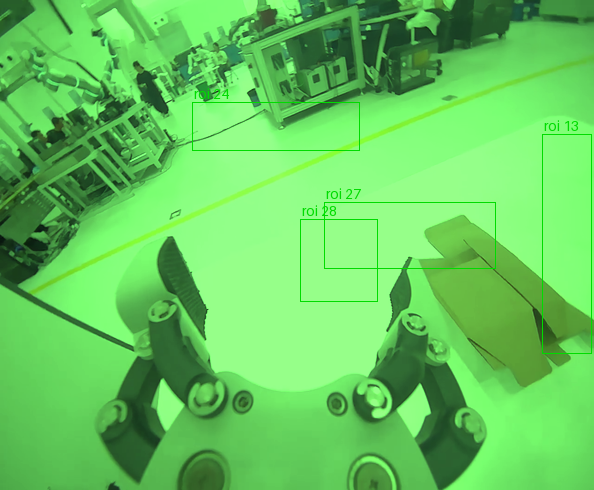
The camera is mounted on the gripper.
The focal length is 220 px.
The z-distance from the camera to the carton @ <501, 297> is 23 centimeters.
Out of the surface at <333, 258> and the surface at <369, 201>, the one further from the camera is the surface at <369, 201>.
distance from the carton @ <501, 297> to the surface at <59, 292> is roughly 311 centimeters
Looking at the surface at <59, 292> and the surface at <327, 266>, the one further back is the surface at <59, 292>.
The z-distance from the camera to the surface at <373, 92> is 265 centimeters.
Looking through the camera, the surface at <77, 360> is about 42 centimeters away.
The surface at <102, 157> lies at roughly 294 centimeters from the camera.
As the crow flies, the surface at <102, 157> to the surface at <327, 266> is 391 centimeters.
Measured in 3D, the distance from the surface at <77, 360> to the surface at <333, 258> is 55 centimeters.
